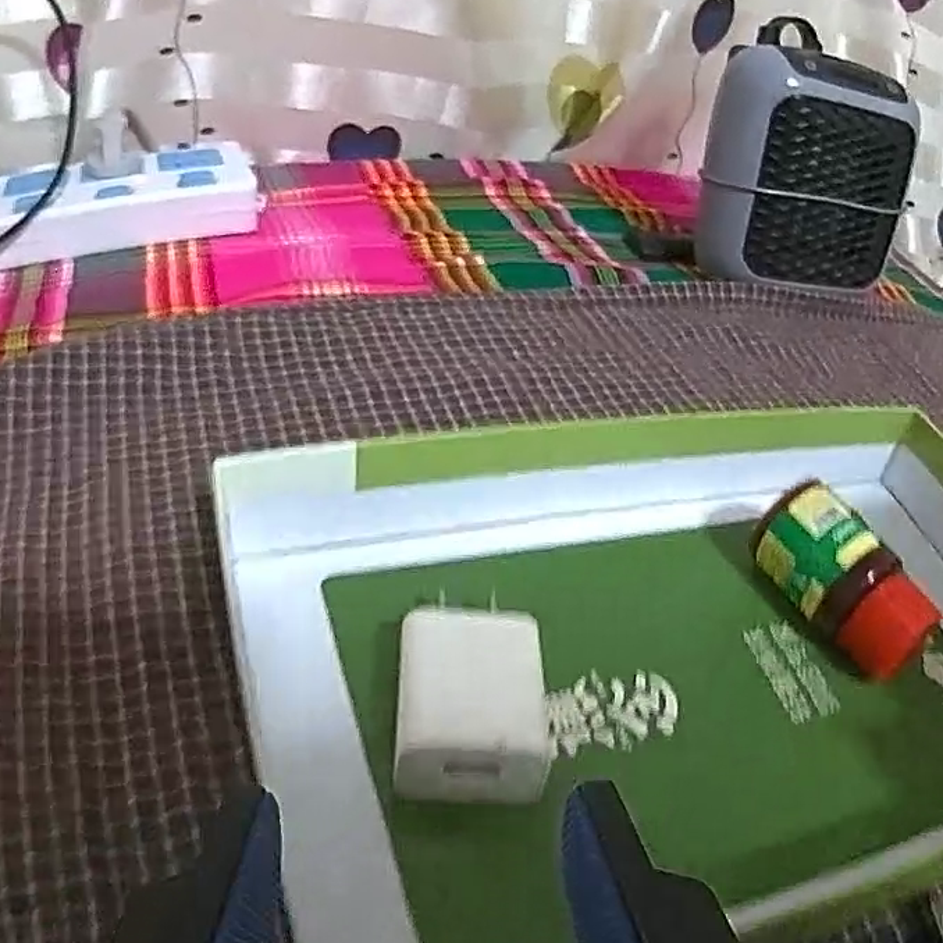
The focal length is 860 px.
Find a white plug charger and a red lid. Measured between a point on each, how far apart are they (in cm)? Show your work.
White plug charger: at (470, 705), depth ≈ 18.1 cm
Red lid: at (890, 627), depth ≈ 20.8 cm
Offset across the image ≈ 11.9 cm
Depth offset = 20.8 - 18.1 = 2.7 cm
Total distance = sqrt(offset across the image^2 + depth offset^2) = sqrt(11.9^2 + 2.7^2) = 12.2 cm
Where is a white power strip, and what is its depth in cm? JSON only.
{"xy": [93, 213], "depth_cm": 36.0}
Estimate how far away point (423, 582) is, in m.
0.233
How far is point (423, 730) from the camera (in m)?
0.176
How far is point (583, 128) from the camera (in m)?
0.493
